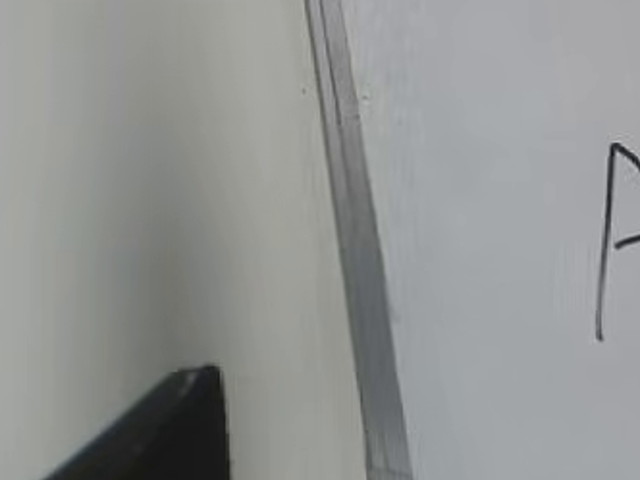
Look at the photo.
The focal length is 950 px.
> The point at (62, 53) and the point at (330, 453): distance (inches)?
9.5 in.
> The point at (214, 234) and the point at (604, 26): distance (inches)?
8.9 in.
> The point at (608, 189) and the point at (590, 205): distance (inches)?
0.5 in.
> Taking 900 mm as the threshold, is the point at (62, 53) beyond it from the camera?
No.
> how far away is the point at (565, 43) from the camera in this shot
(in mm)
479 mm.
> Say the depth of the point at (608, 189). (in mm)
457 mm.
